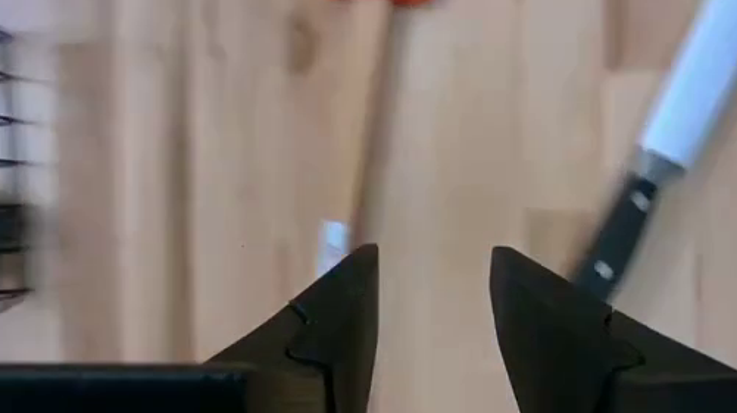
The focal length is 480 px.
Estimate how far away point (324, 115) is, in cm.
25.9
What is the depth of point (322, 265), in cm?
25.9
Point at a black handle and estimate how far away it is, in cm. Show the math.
Position in the image: (599, 272)
Edges: (600, 226), (635, 246)
Apparent span = √((635 - 600)² + (246 - 226)²) = 40 px
True span ≈ 1.8 cm
Depth = focal length · true span / apparent span = 480 · 1.8 / 40 = 21.6 cm
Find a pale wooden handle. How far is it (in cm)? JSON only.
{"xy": [155, 329], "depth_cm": 27.3}
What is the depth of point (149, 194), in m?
0.273
